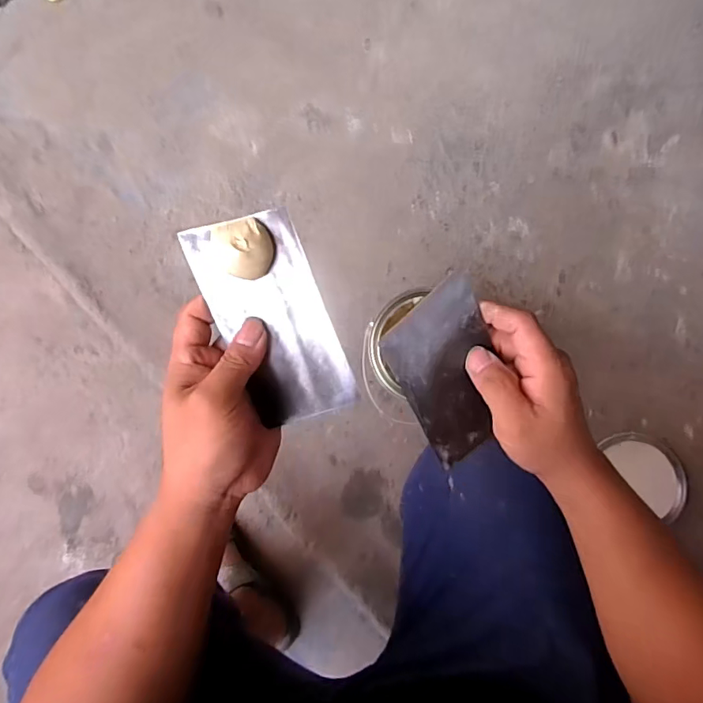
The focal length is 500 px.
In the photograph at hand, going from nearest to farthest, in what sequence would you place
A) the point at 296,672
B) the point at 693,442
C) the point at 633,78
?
the point at 296,672 < the point at 693,442 < the point at 633,78

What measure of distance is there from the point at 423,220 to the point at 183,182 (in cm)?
44.1

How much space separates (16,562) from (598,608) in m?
0.97

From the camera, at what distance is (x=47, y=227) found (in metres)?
0.91

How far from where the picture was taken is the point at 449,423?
0.36m

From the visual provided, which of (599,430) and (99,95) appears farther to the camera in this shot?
(99,95)

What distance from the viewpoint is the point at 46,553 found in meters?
0.88

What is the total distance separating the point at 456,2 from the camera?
0.92 metres

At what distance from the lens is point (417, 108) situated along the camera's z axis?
34.75 inches

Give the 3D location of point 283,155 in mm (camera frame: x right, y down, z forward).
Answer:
(-123, -354, 899)

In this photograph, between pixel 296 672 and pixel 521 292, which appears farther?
pixel 521 292

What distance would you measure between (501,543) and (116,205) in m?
0.85

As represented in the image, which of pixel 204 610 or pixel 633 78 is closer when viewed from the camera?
pixel 204 610

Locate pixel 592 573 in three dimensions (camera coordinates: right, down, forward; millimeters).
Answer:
(177, 163, 366)

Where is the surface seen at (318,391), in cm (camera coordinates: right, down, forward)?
(-2.1, 2.6, 32.5)

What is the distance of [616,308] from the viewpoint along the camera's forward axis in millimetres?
820

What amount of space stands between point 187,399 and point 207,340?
5.2 centimetres

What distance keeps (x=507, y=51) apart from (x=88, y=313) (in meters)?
0.88

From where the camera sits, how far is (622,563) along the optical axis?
34.1 cm

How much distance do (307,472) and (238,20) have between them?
0.85 meters

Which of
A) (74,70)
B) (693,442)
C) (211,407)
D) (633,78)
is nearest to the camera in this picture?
(211,407)

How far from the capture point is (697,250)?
0.82 m

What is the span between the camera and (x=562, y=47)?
0.88m
